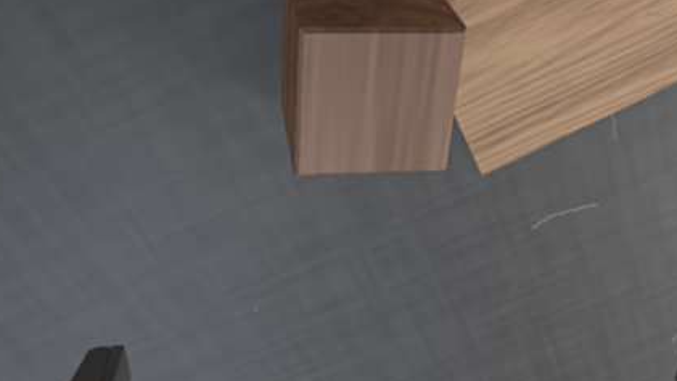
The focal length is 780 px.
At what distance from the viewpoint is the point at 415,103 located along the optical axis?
0.189 meters

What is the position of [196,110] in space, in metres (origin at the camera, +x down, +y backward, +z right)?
(-0.023, -0.226, -0.041)

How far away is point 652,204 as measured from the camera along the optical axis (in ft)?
0.896

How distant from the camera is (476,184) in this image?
0.841ft

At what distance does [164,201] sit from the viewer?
24.2cm

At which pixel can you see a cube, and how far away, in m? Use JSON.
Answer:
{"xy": [369, 73], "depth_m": 0.183}

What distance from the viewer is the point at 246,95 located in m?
0.226

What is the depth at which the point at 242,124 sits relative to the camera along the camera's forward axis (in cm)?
23.1

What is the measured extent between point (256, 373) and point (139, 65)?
0.422 feet

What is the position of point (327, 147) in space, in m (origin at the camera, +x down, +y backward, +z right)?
(-0.011, -0.193, -0.003)

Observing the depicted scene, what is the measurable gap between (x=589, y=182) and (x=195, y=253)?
13.4 cm

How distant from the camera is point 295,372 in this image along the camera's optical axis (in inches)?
11.51

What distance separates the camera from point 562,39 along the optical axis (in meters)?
0.230
